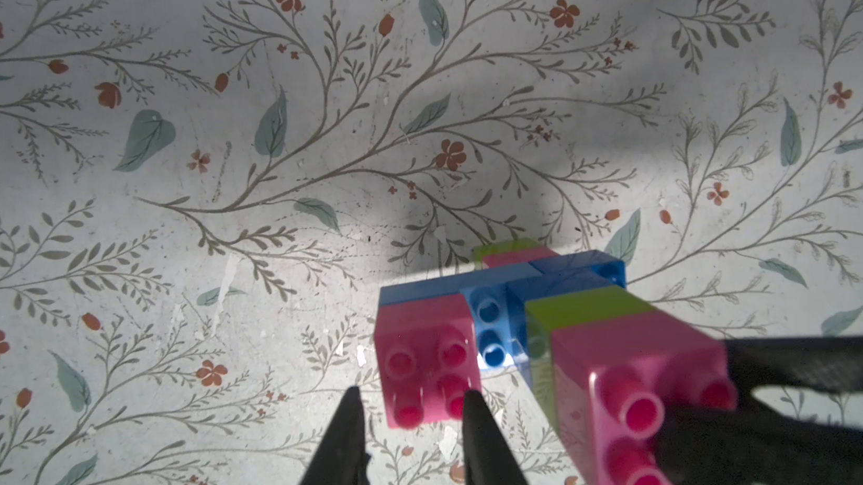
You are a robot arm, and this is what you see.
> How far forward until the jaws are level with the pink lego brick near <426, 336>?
1.8 centimeters.
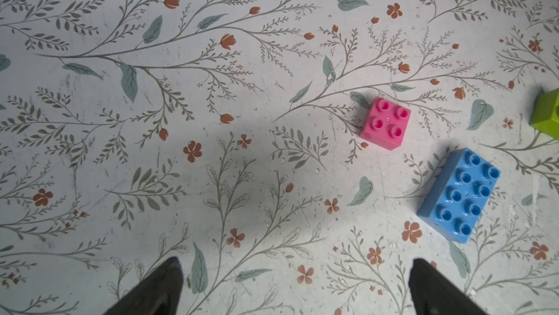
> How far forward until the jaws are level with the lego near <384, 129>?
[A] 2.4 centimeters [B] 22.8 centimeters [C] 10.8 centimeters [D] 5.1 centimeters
[C] 10.8 centimeters
